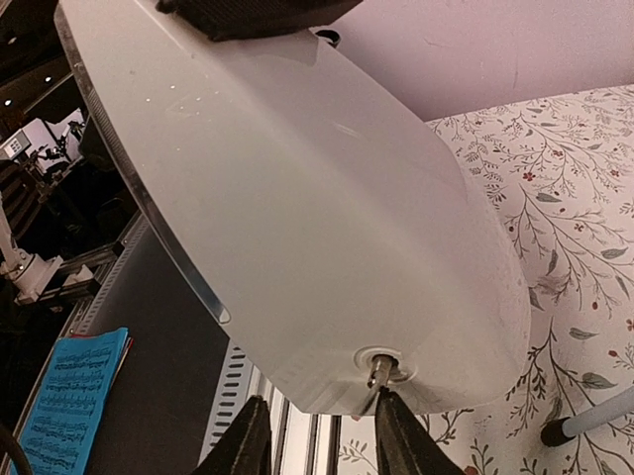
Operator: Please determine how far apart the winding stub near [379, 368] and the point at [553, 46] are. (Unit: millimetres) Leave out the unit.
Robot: 741
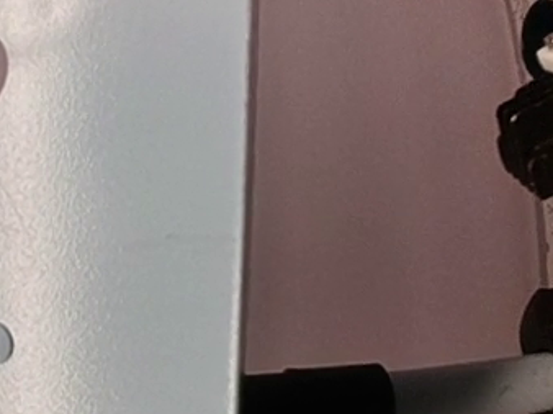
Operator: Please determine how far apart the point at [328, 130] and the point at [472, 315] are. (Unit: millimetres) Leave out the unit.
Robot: 302
